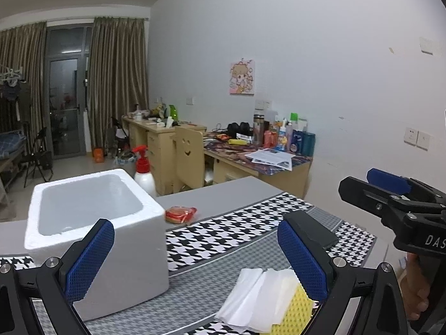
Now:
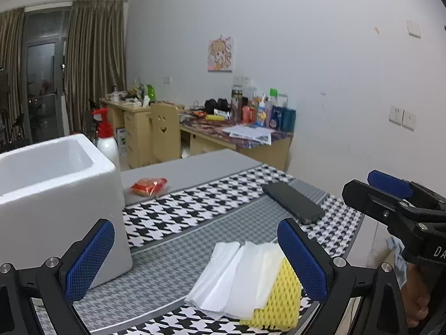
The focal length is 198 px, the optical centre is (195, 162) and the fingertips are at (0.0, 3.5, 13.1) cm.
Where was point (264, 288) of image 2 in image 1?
[281, 308]
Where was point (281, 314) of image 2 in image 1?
[294, 329]
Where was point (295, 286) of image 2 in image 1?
[308, 306]
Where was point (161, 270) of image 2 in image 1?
[193, 291]
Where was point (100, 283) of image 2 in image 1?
[139, 302]
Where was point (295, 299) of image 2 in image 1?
[306, 316]
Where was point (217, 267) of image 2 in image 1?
[243, 289]
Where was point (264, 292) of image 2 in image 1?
[281, 311]
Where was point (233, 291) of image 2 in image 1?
[256, 309]
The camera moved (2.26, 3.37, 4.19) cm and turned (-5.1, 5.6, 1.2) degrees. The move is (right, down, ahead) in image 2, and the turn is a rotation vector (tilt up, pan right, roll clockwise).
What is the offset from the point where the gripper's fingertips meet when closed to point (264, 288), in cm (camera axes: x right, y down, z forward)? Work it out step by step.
In image 1: (281, 308)
Lens distortion: too large to triangulate
Depth by eye ≈ 19.0 cm
Right of the camera ≈ 8.3 cm
Down from the camera ≈ 15.0 cm
From the fingertips = (right, down, depth) − fingertips = (8.3, 15.0, 19.0) − (0.0, 3.5, 13.1) = (8.3, 11.5, 5.9) cm
If I closed now, would that point be between the fingertips? no
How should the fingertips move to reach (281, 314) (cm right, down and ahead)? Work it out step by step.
In image 1: (294, 329)
Lens distortion: too large to triangulate
Depth by eye ≈ 15.8 cm
Right of the camera ≈ 9.8 cm
Down from the camera ≈ 17.1 cm
From the fingertips = (right, down, depth) − fingertips = (9.8, 17.1, 15.8) − (0.0, 3.5, 13.1) = (9.8, 13.6, 2.7) cm
If I closed now, would that point be between the fingertips? no
